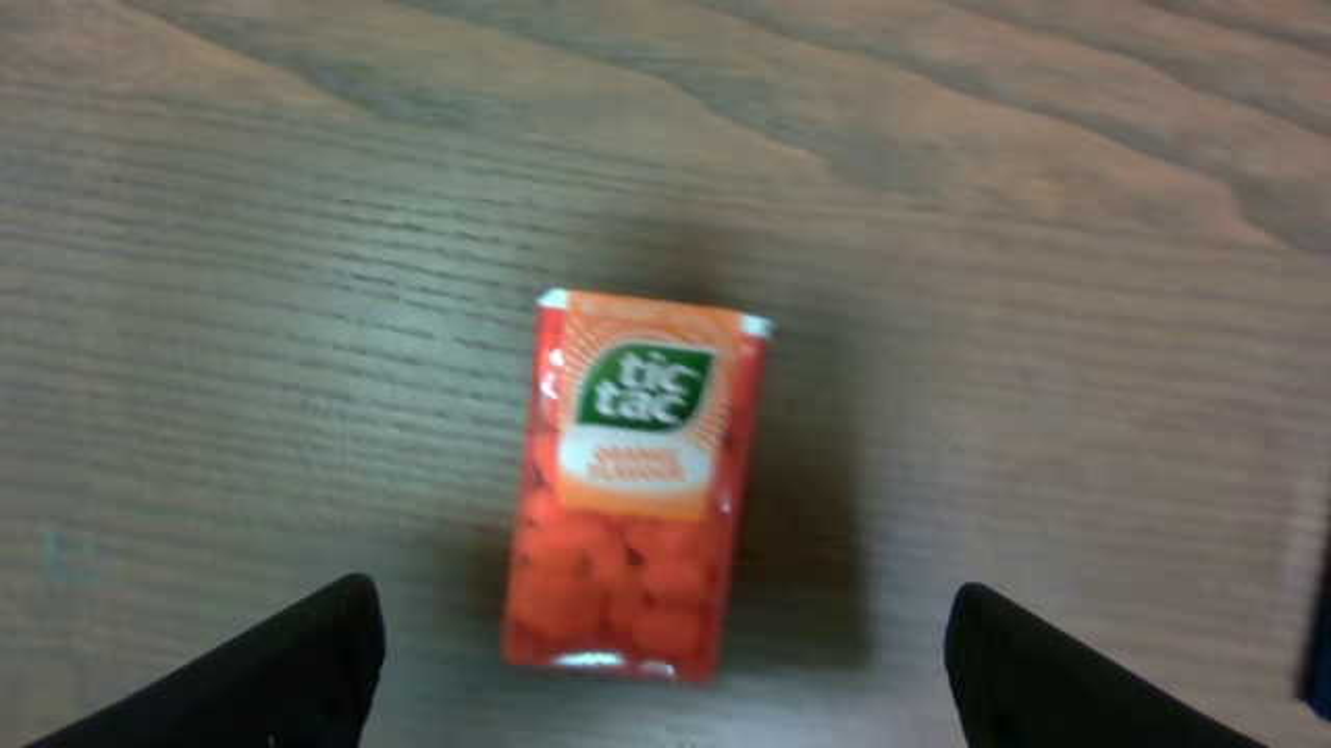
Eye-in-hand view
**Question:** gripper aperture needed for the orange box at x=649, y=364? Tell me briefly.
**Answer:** I'd say 1.4 in.

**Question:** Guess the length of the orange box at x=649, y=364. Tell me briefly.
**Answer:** Roughly 2.5 in at its longest.

